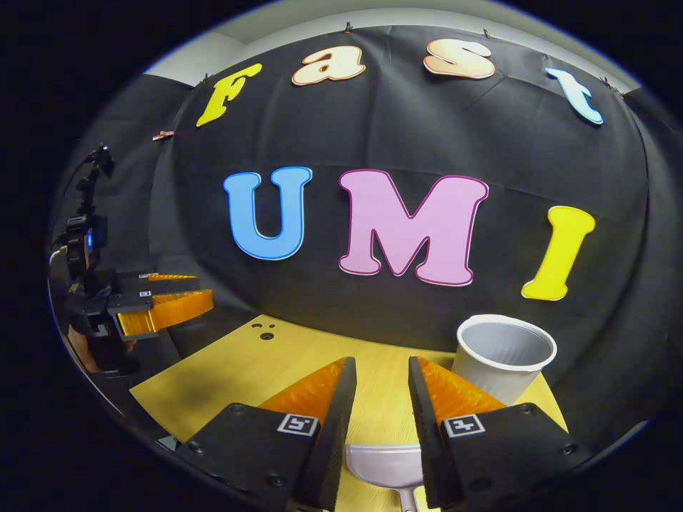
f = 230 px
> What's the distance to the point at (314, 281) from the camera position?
Close to 0.667 m.
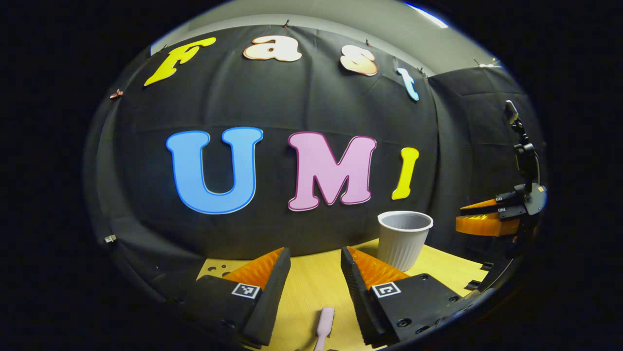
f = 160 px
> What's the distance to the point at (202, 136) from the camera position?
Close to 0.375 m.
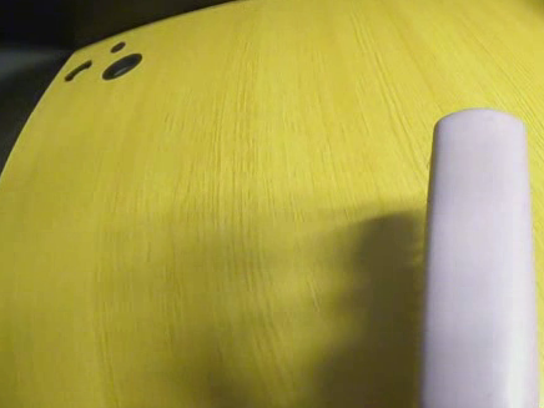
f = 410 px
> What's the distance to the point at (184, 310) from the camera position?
Close to 0.236 m.
